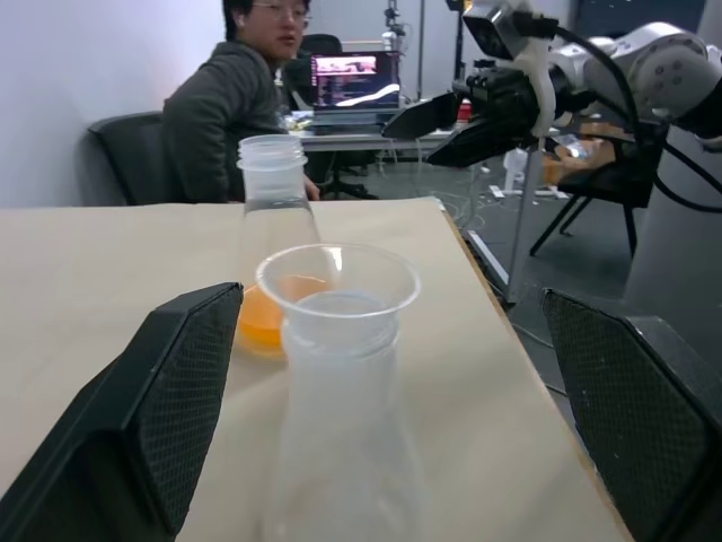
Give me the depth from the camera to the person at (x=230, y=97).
Roughly 903 mm

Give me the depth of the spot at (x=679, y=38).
Roughly 306 mm

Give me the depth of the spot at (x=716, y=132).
Roughly 332 mm

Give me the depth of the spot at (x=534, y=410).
Roughly 290 mm

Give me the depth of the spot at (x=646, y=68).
Roughly 312 mm

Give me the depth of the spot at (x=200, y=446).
Roughly 75 mm

